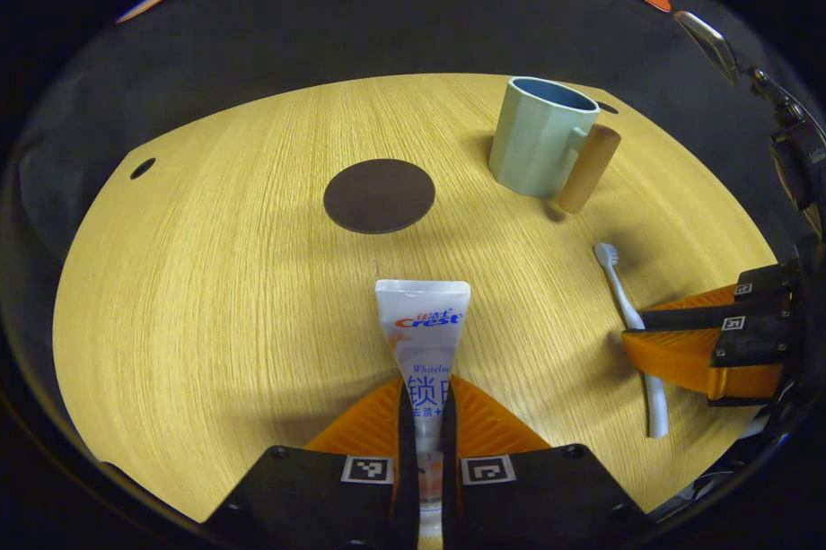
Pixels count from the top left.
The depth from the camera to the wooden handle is 15 centimetres.
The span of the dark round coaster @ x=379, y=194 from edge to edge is 10 centimetres.
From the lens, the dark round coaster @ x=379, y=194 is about 25 centimetres away.
